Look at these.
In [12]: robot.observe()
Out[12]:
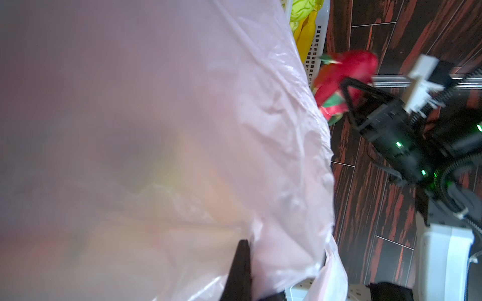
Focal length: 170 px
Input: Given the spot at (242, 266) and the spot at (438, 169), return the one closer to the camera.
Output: spot at (242, 266)
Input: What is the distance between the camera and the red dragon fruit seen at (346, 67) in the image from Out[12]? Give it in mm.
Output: 274
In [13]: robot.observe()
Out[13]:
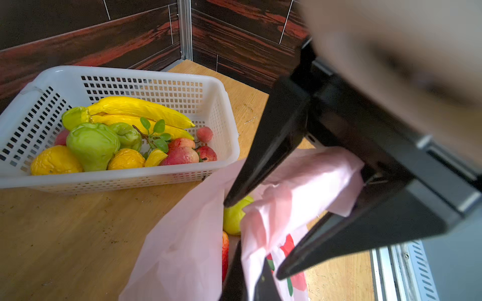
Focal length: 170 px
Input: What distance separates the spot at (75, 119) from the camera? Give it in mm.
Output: 273
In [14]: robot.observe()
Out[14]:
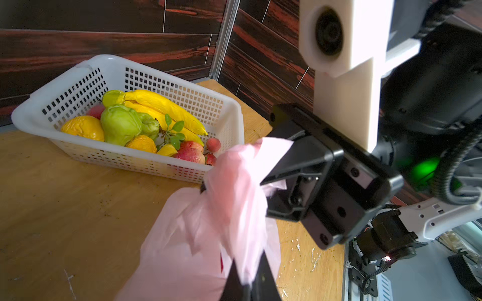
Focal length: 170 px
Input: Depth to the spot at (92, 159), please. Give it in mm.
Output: 313
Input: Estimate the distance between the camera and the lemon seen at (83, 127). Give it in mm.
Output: 288
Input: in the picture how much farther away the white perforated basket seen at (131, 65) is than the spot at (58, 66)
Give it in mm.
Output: 72
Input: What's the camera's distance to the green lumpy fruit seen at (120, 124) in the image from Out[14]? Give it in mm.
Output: 286
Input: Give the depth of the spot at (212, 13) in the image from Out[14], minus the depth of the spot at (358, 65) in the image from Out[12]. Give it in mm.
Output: 316
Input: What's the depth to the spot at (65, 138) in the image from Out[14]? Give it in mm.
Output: 242
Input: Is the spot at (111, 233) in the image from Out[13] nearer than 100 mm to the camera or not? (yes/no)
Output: No.
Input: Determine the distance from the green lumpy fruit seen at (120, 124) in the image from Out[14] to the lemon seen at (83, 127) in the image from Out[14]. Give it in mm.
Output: 63
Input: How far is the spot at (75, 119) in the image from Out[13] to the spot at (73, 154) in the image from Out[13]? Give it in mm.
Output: 60
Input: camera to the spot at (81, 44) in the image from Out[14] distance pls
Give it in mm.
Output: 346
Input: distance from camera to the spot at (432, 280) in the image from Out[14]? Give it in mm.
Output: 498
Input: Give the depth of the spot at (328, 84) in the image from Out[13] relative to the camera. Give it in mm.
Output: 80
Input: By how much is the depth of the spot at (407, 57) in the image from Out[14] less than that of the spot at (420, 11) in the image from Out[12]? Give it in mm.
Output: 341
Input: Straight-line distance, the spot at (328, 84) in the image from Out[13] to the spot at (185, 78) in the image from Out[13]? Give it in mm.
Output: 407
